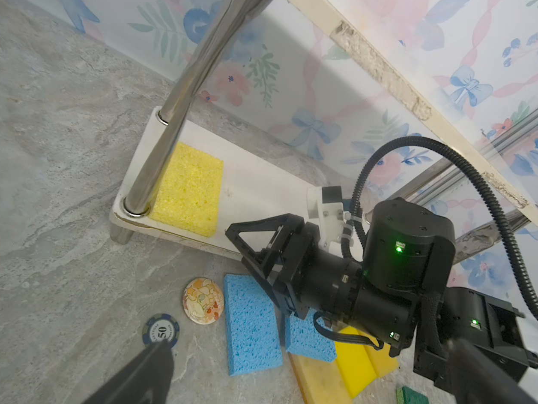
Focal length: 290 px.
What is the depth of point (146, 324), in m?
0.329
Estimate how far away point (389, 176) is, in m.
0.945
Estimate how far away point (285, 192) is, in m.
0.525
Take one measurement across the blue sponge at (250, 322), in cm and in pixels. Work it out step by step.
Actual span ≈ 7.4 cm
Edge pixels: (226, 325), (276, 320)
Span in pixels = √((276 − 226)² + (325 − 320)²) = 50 px
